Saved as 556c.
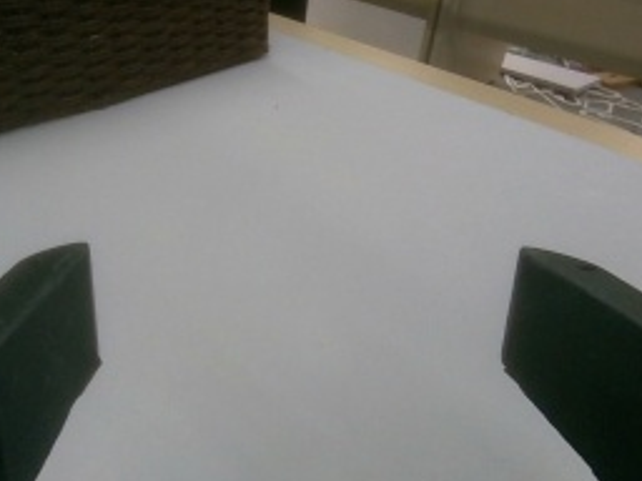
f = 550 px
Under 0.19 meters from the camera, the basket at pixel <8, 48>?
no
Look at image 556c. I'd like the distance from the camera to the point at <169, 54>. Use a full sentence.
The z-distance from the camera to the point at <169, 54> is 0.437 meters.
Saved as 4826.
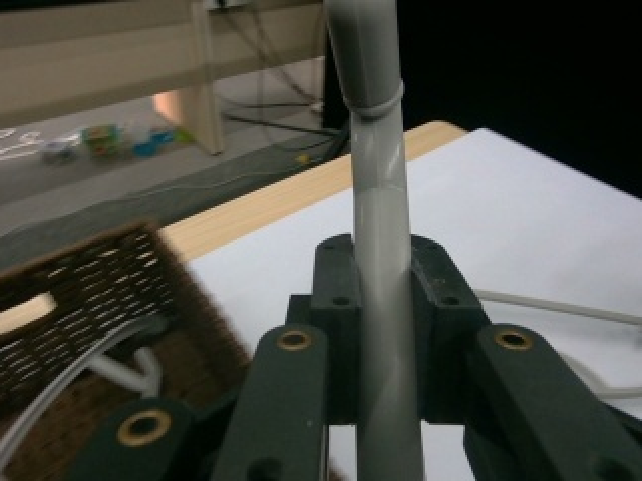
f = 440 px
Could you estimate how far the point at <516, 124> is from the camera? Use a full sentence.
Seen from the camera, the point at <516, 124> lies at a depth of 1.203 meters.
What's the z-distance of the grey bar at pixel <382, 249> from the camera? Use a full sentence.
The grey bar at pixel <382, 249> is at a depth of 0.098 meters.
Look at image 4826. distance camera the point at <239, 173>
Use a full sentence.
The camera's distance to the point at <239, 173> comes out to 1.839 meters.
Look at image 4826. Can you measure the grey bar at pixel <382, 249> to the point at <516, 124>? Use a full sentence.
The straight-line distance between the grey bar at pixel <382, 249> and the point at <516, 124> is 1.273 meters.
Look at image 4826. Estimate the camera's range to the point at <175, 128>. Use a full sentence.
Seen from the camera, the point at <175, 128> lies at a depth of 2.044 meters.
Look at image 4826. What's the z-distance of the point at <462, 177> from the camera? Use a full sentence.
Seen from the camera, the point at <462, 177> lies at a depth of 0.647 meters.
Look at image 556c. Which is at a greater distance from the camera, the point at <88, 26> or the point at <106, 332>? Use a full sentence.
Checking the point at <88, 26> against the point at <106, 332>, the farther from the camera turns out to be the point at <88, 26>.
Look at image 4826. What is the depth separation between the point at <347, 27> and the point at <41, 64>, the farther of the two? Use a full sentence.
The front-to-back separation from the point at <347, 27> back to the point at <41, 64> is 1.269 meters.
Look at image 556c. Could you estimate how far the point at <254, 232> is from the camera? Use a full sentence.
The range from the camera to the point at <254, 232> is 0.309 meters.
